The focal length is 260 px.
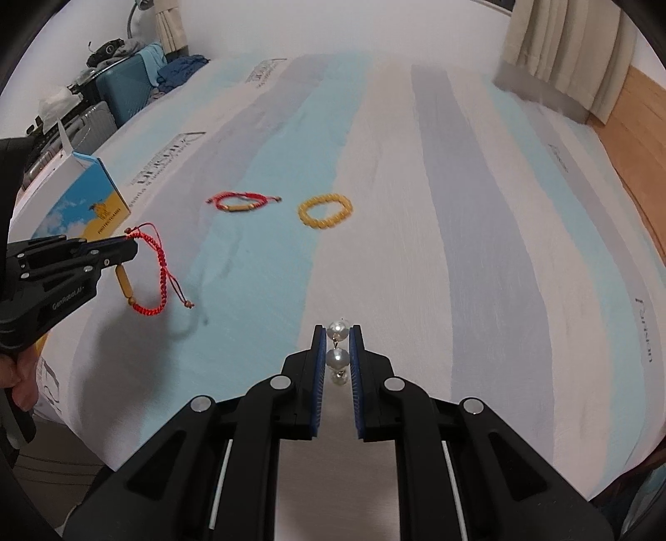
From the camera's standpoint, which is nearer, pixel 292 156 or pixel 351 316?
pixel 351 316

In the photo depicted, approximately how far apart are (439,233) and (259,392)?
300 mm

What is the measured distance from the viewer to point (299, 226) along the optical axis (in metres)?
0.305

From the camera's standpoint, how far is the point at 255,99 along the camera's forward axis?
0.569 m

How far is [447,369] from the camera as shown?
220 mm

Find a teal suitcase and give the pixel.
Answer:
(125,90)

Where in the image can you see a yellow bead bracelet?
(326, 211)

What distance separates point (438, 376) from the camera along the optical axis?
0.216m

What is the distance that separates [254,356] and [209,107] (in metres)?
0.713

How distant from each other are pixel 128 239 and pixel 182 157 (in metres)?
0.348

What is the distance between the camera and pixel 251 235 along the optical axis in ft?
0.967

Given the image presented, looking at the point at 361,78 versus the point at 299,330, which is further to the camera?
the point at 361,78

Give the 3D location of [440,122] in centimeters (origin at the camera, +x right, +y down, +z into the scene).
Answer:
(24.7, -36.5, 52.0)

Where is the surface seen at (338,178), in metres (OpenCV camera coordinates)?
(-0.002, -0.139, 0.367)

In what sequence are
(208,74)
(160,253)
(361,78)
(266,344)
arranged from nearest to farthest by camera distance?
1. (160,253)
2. (266,344)
3. (361,78)
4. (208,74)

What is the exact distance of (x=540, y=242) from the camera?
31.8 cm

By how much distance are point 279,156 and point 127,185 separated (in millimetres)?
323

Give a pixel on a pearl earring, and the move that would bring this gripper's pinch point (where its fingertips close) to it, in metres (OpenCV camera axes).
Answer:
(337, 358), offset (-0.002, 0.004, -0.015)

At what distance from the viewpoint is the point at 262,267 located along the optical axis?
270 millimetres

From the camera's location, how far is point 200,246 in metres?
0.283

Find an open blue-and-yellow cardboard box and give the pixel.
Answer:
(90, 196)
